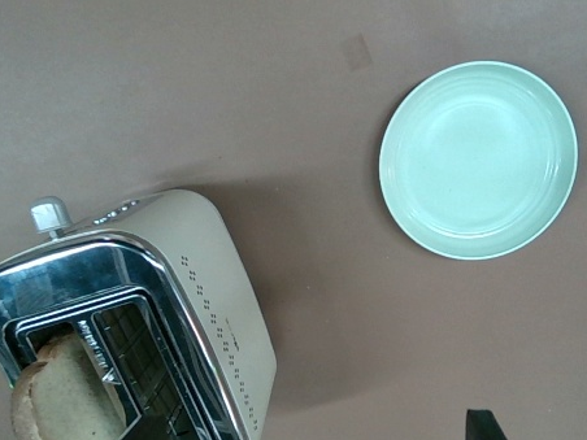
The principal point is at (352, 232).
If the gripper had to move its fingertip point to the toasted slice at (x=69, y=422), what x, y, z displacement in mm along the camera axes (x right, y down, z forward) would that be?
[-195, 76, 198]
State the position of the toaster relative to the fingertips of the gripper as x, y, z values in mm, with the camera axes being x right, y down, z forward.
[-137, -30, 192]
